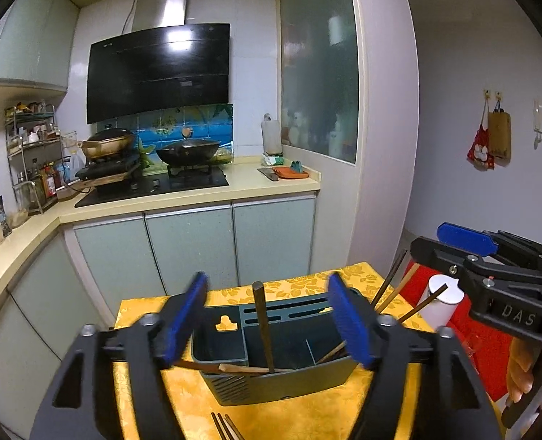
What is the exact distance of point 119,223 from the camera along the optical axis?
748 millimetres

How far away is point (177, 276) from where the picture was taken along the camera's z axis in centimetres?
92.7

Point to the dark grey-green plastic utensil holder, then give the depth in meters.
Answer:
(277, 375), 0.208 meters

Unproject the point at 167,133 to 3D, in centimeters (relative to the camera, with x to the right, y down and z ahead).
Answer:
(-61.1, -51.7, 115.5)

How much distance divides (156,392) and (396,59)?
3.117 ft

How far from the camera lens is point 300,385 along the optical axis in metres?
0.24

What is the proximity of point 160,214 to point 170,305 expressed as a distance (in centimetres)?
81.6

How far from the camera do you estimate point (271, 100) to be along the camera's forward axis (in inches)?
50.29

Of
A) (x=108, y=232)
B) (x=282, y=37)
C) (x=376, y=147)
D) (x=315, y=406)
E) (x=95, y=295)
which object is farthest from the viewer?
(x=282, y=37)

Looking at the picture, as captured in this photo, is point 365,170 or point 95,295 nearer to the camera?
point 365,170

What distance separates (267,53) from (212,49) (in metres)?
0.38

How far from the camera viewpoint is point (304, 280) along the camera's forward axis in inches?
20.92

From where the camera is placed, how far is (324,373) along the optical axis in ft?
0.76

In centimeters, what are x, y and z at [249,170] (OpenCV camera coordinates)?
(-11.2, -26.3, 116.5)

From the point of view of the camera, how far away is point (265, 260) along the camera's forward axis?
105.1 cm

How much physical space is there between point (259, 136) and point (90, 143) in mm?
998

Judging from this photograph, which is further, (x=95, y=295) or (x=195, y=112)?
(x=195, y=112)

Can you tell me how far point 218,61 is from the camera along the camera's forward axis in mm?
966

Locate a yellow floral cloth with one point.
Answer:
(180, 389)

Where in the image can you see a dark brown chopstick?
(265,328)
